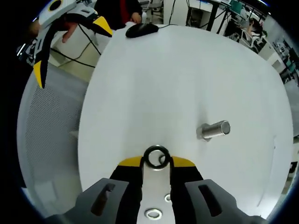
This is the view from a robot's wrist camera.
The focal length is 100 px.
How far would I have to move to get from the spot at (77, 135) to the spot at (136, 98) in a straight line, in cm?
Around 16.5 centimeters.
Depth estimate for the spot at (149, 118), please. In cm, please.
Around 17.0 centimeters.
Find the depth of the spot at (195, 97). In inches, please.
About 6.9 inches from the camera.
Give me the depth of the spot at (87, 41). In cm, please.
137.7 centimeters from the camera.
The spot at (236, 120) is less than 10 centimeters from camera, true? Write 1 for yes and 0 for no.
0
